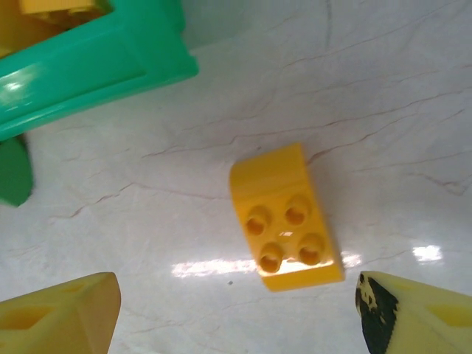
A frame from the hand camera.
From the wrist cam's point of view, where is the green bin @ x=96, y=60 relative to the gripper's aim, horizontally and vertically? Shift it 1.9 in left and 2.6 in up.
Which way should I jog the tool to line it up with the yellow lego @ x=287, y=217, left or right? The yellow lego @ x=287, y=217? right.
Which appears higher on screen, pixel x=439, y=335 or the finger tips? The finger tips are higher in the camera image.
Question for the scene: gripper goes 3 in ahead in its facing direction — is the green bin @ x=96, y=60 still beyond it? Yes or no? no
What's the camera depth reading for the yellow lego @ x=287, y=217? Estimated at 4.3 in.
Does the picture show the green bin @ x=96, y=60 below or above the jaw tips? The green bin @ x=96, y=60 appears above the jaw tips in the picture.
